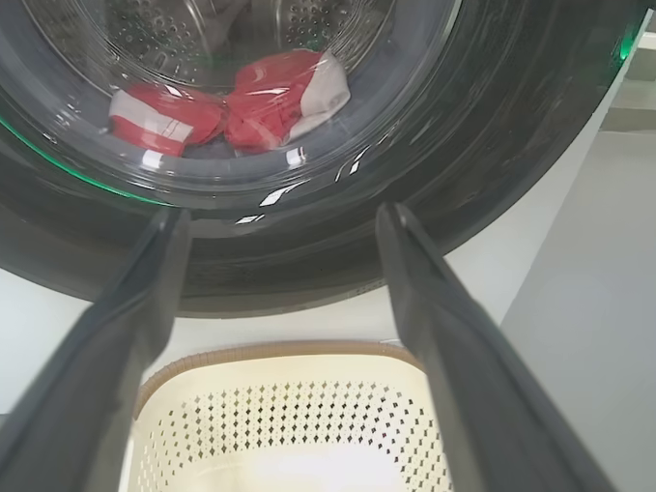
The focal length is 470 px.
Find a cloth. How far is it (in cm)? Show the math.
Location: (289, 95)
Endpoints: (227, 122), (343, 69)
Size in the image = √((343 − 227)² + (122 − 69)²) = 128 px
Actual size ≈ 10.5 cm
Distance from the camera = focal length × actual size / size in the image = 470 × 10.5 / 128 = 38.6 cm
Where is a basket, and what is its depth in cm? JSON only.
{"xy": [294, 420], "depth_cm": 49.6}
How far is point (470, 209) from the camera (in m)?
0.328
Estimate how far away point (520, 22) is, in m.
0.270
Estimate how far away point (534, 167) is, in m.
0.306
